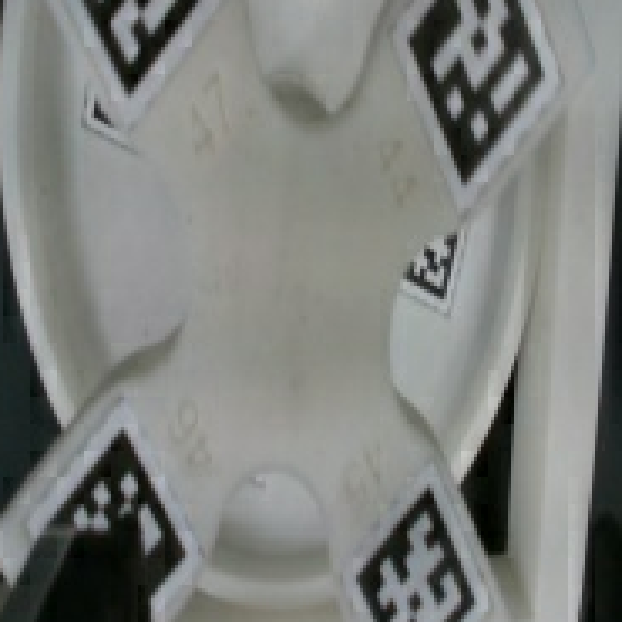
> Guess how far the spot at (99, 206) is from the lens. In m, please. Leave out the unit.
0.208
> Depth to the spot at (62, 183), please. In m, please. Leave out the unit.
0.203
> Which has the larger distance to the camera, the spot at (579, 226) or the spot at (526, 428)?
spot at (526, 428)
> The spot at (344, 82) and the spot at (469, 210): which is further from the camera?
spot at (344, 82)
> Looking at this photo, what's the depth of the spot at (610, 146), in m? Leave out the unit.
0.187
